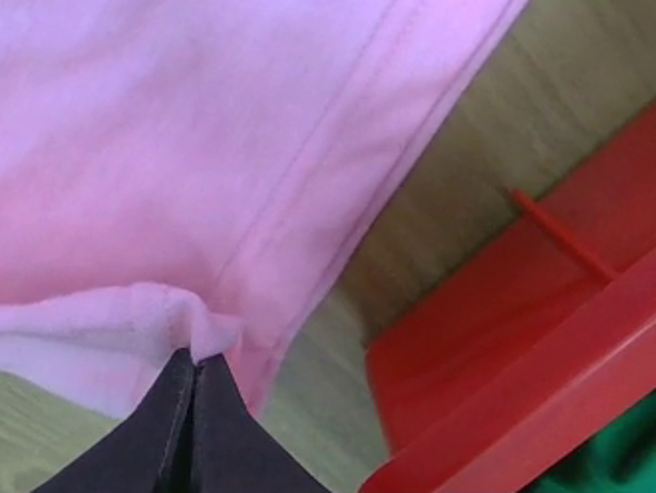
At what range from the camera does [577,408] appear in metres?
0.135

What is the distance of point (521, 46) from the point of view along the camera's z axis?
0.190m

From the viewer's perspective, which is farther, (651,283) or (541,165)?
(541,165)

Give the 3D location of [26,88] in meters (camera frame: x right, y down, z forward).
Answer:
(-0.068, -0.036, 0.170)

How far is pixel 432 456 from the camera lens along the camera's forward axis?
14.2 centimetres

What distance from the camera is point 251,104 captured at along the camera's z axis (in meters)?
0.182

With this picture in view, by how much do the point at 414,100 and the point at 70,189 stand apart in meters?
0.084

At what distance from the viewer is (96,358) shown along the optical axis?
0.188 meters

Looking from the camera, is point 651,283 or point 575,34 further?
point 575,34

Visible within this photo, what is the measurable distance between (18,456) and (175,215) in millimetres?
86

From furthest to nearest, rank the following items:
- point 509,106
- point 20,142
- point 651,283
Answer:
point 509,106, point 20,142, point 651,283

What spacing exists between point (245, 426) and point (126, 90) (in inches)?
3.91

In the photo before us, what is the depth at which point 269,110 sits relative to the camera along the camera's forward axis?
0.183 metres

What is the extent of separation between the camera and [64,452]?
212mm

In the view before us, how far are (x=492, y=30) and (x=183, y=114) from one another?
0.073 meters

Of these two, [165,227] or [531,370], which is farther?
[165,227]

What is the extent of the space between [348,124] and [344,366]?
6.9cm

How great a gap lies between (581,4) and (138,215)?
115mm

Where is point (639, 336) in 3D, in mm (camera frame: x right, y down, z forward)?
(50, 15, 132)

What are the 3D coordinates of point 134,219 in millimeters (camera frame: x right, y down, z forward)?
(-47, -7, 187)

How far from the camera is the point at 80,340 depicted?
18.2cm

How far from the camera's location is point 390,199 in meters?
0.199

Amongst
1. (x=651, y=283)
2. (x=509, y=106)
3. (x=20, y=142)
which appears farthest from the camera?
(x=509, y=106)
